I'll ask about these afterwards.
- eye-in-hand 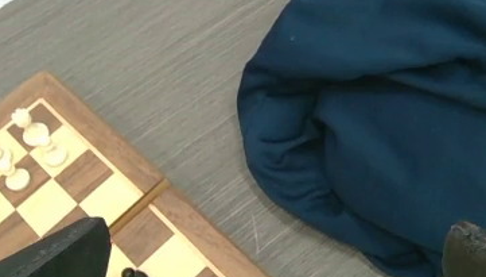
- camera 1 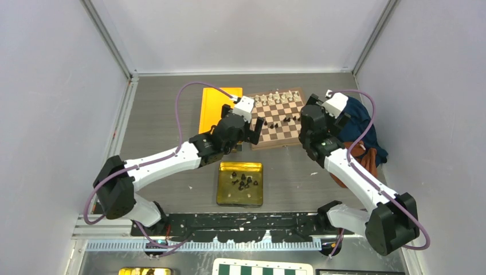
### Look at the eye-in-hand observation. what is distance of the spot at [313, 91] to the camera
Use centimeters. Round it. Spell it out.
thirty-eight centimetres

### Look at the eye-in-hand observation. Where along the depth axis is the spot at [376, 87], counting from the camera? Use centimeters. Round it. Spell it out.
thirty-four centimetres

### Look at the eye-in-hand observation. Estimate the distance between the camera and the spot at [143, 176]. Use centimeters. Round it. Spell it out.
thirty-nine centimetres

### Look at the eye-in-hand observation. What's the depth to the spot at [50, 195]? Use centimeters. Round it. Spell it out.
thirty-nine centimetres

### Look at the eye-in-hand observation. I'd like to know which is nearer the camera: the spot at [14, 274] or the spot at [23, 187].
the spot at [14, 274]

